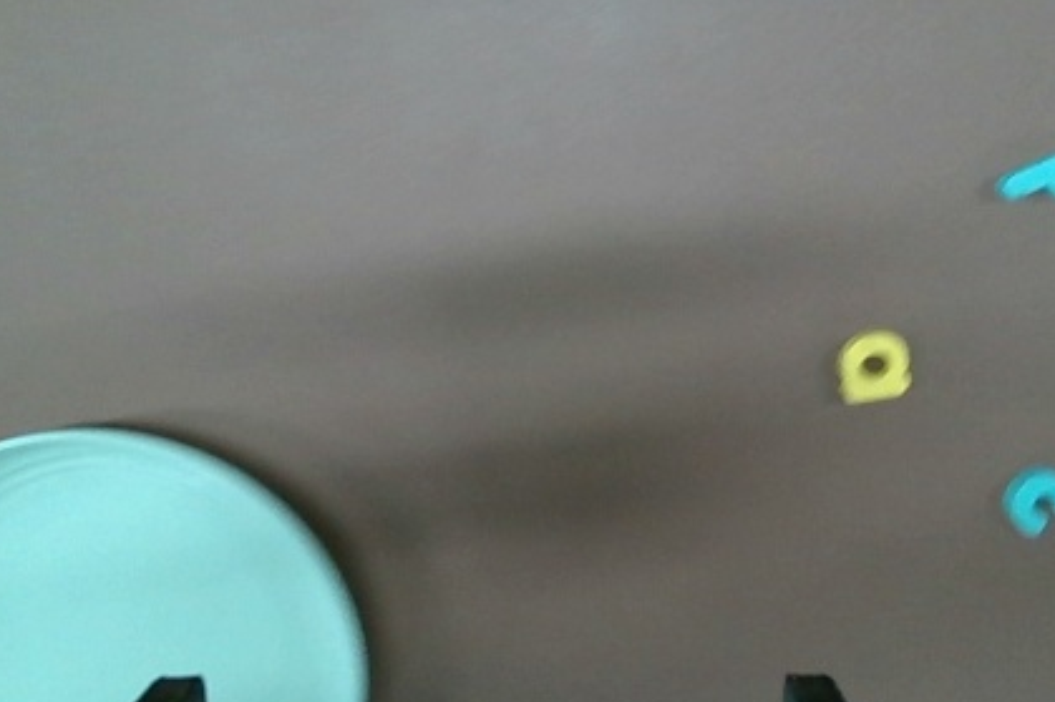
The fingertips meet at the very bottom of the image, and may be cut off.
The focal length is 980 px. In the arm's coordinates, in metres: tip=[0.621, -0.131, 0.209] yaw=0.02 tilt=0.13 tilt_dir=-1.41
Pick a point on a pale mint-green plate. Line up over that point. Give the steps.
Pale mint-green plate: at (61, 569)
Going straight down, the gripper lands at: (521, 365)
Gap right in the image ~ -0.184 m
Gap up in the image ~ -0.076 m
Image right, in the arm's axes = (cos(yaw), sin(yaw)) = (cos(0.02), sin(0.02)) = (1.000, 0.020)
Image up, in the arm's axes = (-sin(yaw), cos(yaw)) = (-0.020, 1.000)
Move = gap right * image right + gap up * image up = -0.184 * (1.000, 0.020) + (-0.076) * (-0.020, 1.000) = (-0.182, -0.080) m
Target = tip + move = (0.621, -0.131) + (-0.182, -0.080) = (0.439, -0.211) m
Length of the move = sqrt((-0.182)**2 + (-0.080)**2) = 0.199 m
Lined up before moving (within 0.02 m)? 0.199 >= 0.02, so no
